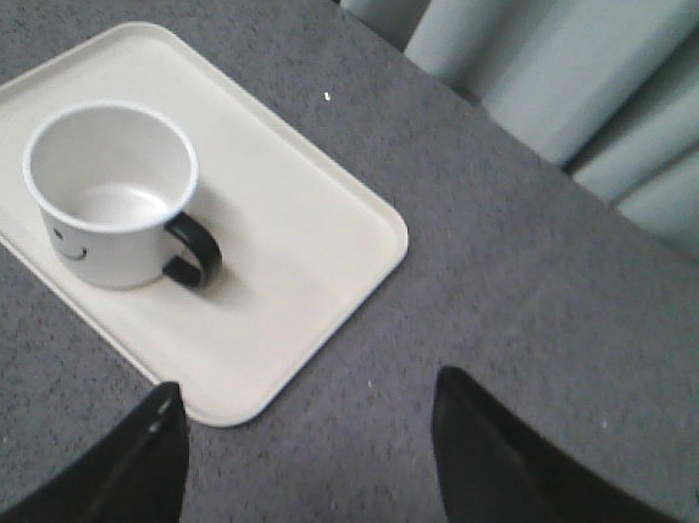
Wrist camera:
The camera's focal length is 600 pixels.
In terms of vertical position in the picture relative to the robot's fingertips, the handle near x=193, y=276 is further up.
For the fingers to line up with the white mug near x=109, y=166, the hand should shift 13.9 centimeters left.
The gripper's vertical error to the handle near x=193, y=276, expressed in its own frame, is 7.8 centimeters down.
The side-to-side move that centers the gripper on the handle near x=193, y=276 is 7.8 centimeters left.
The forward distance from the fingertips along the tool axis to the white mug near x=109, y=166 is 30.8 centimeters.
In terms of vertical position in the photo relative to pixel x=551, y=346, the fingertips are further down.
